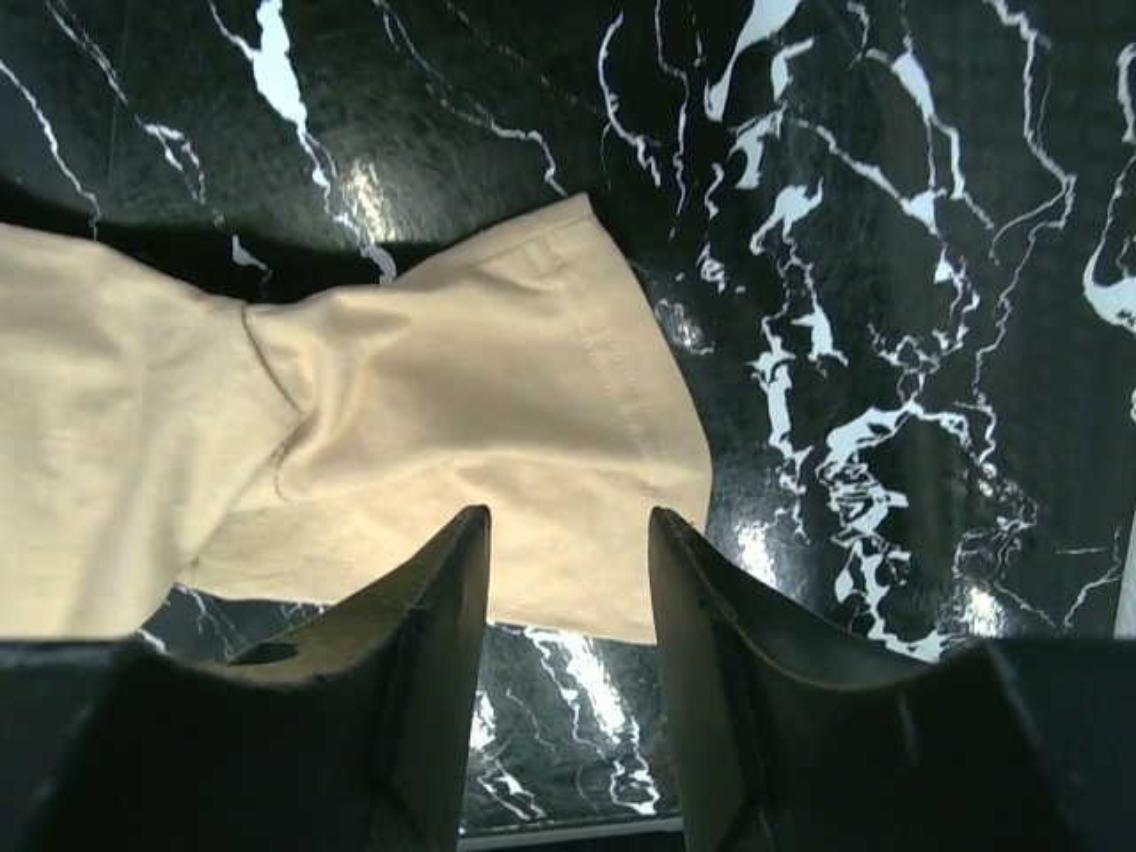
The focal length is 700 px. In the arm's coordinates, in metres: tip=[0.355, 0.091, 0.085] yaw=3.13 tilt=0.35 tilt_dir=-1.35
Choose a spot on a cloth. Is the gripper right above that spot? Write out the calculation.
Cloth: pixel (219, 444)
Spot straight below the gripper: (588, 376)
Offset right in the picture ≈ -0.106 m
Offset up in the picture ≈ -0.012 m
Picture right, in the arm's axes = (cos(yaw), sin(yaw)) = (cos(3.13), sin(3.13)) = (-1.000, 0.012)
Picture up, in the arm's axes = (-sin(yaw), cos(yaw)) = (-0.012, -1.000)
Move = offset right × picture right + offset up × picture up = -0.106 × (-1.000, 0.012) + (-0.012) × (-0.012, -1.000) = (0.106, 0.011) m
New position = tip + move = (0.355, 0.091) + (0.106, 0.011) = (0.461, 0.102) m
Length of the move = √(0.106² + 0.011²) = 0.107 m
Lined up (within 0.02 m)? 0.107 ≥ 0.02, so no
